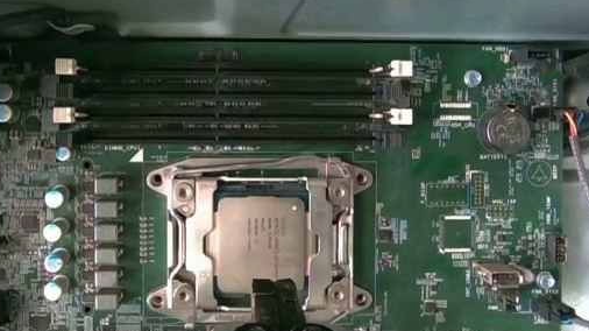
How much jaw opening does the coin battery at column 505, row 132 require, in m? Close to 0.023 m.
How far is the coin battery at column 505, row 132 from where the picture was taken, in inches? That's 8.2 in.
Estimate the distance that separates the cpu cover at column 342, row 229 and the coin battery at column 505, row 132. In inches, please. 3.4 in or so.
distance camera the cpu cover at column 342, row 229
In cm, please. It's 20.5 cm away.
